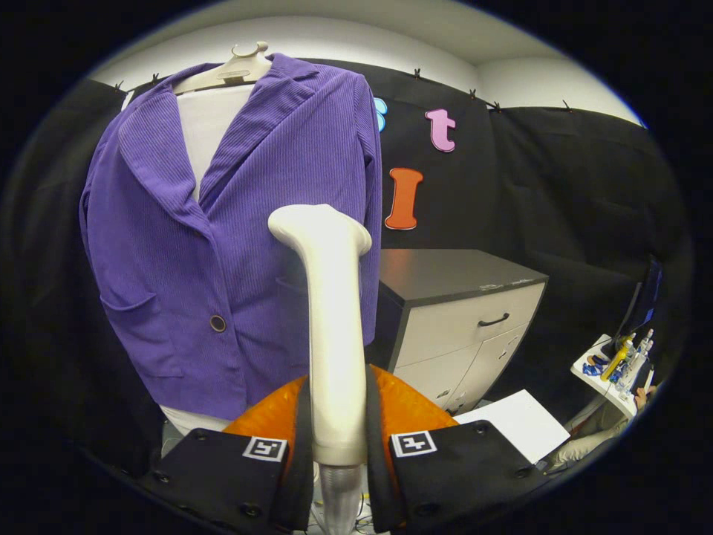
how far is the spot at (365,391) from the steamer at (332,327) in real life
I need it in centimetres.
4.2 cm
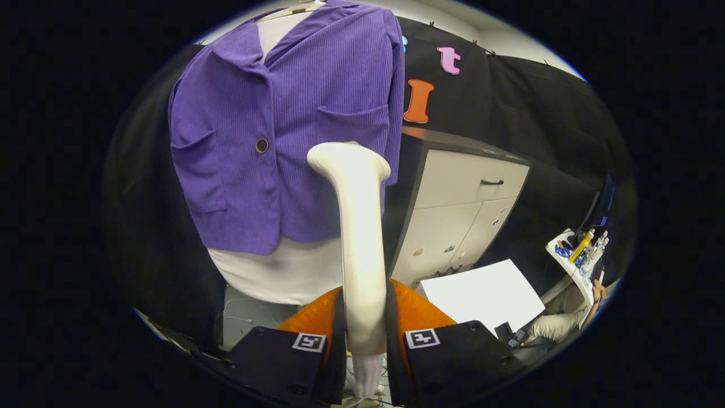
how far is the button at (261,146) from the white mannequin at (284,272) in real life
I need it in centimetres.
27.0 cm
